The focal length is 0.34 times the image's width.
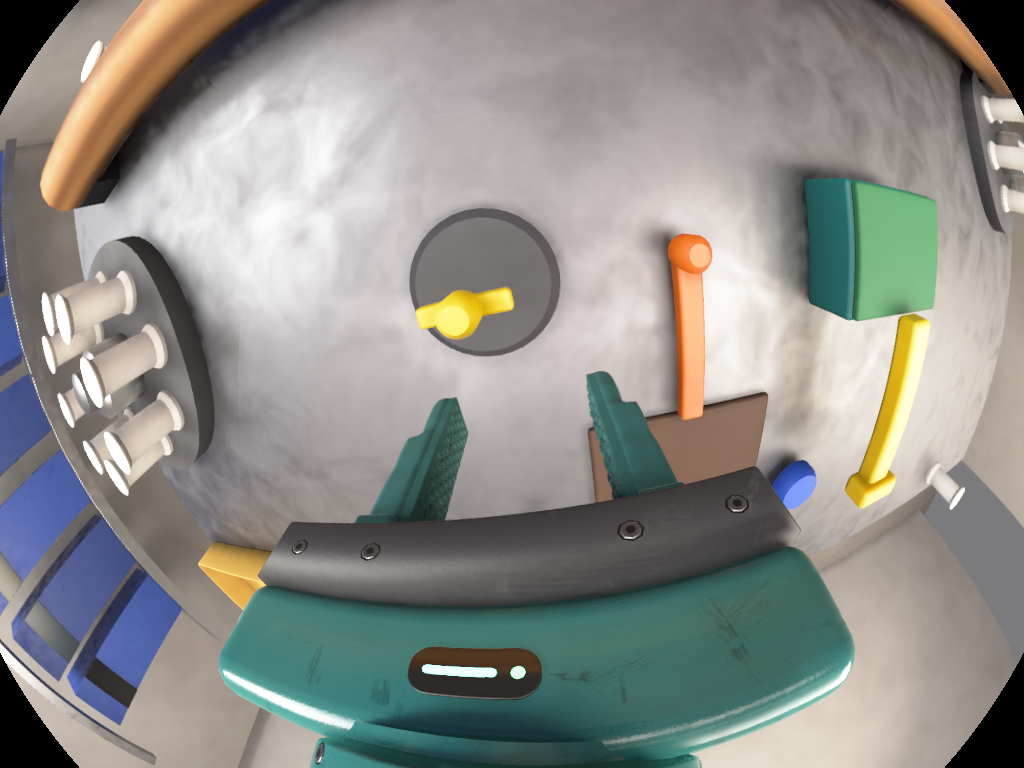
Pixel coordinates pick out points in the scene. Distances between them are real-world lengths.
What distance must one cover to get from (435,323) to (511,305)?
34mm

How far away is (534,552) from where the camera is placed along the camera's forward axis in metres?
0.06

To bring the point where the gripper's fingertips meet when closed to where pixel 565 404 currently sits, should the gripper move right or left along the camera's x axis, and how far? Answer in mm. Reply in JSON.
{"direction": "right", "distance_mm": 34}

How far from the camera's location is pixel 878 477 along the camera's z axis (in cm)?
17.8

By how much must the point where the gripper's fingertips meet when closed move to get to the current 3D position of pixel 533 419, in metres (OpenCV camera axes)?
(0.011, 0.017, 0.109)

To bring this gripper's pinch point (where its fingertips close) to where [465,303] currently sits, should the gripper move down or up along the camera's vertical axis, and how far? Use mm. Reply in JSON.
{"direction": "up", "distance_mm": 40}

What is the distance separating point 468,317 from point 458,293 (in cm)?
1.4

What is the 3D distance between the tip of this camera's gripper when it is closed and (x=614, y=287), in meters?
0.11

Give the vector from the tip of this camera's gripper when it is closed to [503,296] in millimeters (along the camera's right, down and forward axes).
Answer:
(-9, -46, -7)

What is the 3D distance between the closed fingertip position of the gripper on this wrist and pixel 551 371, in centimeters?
9.5

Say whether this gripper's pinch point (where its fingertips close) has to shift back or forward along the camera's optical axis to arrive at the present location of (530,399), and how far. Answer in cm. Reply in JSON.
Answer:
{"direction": "forward", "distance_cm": 10.1}

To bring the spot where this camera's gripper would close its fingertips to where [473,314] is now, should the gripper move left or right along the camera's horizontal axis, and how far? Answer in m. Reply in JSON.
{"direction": "left", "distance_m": 0.020}

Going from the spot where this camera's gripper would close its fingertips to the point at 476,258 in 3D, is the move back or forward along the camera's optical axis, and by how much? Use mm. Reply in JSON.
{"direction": "forward", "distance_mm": 45}

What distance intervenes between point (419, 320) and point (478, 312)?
0.105 ft

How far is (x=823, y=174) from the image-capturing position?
0.516ft

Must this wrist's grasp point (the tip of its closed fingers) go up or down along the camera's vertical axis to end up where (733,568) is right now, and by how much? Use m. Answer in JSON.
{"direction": "down", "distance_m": 0.019}

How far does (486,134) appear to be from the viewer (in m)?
0.18

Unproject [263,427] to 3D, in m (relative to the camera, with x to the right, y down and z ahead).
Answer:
(-0.247, 0.043, 0.284)

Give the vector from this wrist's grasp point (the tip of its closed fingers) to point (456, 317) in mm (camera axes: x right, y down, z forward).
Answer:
(-27, -35, -21)

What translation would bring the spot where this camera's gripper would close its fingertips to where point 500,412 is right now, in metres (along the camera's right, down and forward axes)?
(-0.014, 0.012, 0.107)
